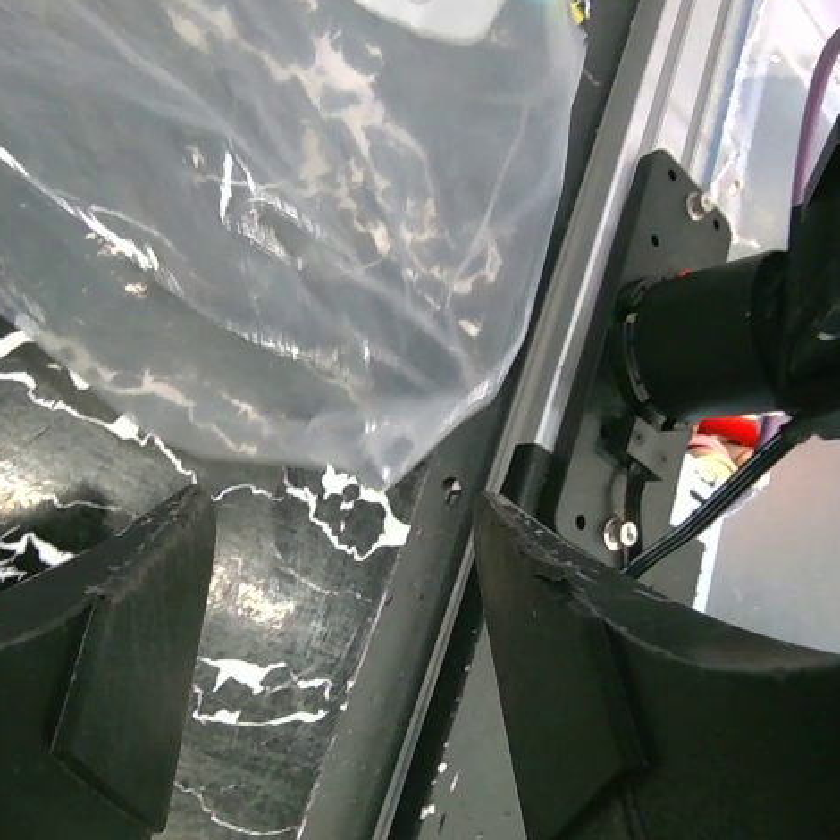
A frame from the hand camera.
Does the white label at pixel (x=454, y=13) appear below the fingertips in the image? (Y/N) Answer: N.
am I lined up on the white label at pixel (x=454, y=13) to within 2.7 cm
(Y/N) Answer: N
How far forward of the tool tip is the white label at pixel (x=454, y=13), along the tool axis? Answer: Something like 22.5 cm.
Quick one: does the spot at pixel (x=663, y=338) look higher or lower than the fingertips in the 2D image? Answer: The spot at pixel (x=663, y=338) is higher in the 2D image.
